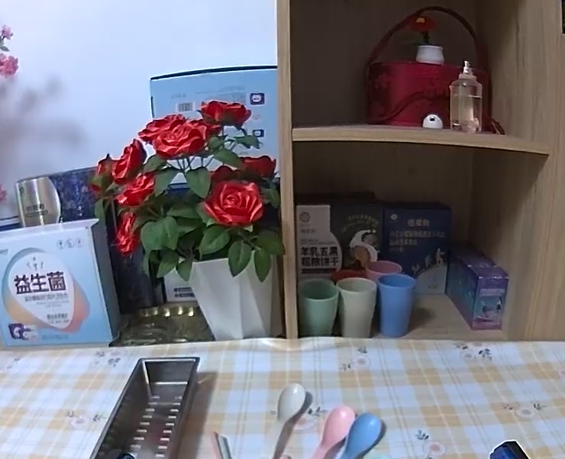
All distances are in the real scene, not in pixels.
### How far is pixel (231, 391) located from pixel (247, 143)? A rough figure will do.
Somewhere around 15 inches.

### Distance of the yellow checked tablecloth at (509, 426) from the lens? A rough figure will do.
Around 21 inches.

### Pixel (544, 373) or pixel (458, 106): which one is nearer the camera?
The closer one is pixel (544, 373).

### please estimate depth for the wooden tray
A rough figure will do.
I can't tell, because I don't see any wooden tray.

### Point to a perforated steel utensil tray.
(149, 430)

